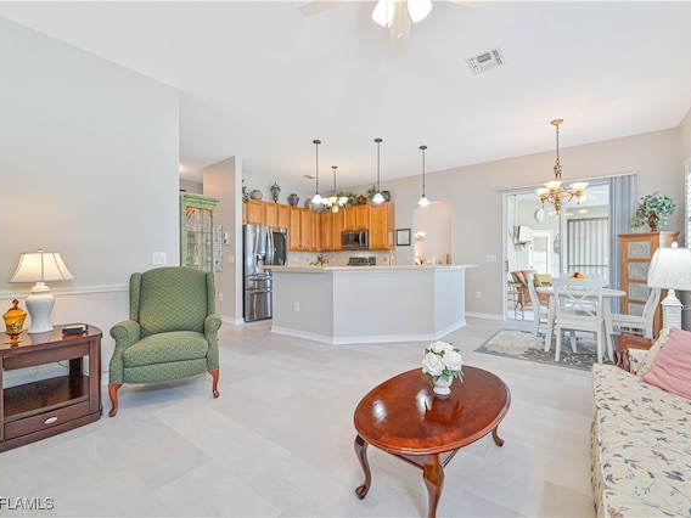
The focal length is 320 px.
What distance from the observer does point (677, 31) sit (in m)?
2.32

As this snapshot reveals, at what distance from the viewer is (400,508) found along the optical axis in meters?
1.45

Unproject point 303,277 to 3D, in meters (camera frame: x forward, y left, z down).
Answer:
(4.59, 0.59, 0.27)

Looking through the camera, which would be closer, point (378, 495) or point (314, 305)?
point (378, 495)

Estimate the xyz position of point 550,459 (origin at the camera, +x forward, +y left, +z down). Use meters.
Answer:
(1.76, -1.17, 1.14)

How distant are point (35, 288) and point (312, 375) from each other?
88.7 inches

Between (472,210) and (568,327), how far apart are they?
10.1 feet

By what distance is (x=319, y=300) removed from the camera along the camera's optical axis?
4387 millimetres

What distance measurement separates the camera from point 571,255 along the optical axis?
7510mm

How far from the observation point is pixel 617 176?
177 inches

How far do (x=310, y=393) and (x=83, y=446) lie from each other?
1.48 metres

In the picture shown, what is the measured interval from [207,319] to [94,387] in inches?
33.9

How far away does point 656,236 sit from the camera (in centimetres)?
378

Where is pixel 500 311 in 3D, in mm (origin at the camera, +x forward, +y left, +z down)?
(5675, -2849, 966)

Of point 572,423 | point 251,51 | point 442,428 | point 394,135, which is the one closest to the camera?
point 442,428

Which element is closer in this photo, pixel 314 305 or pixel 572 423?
pixel 572 423

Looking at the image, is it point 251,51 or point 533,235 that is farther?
point 533,235

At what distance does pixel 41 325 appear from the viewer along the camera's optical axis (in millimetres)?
2387

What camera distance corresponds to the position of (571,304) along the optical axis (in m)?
3.44

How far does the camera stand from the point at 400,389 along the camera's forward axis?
1760 millimetres

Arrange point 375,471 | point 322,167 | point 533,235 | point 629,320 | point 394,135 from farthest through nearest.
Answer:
point 533,235
point 322,167
point 394,135
point 629,320
point 375,471

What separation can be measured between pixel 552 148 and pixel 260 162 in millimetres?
4948

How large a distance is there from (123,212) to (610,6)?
4.21 m
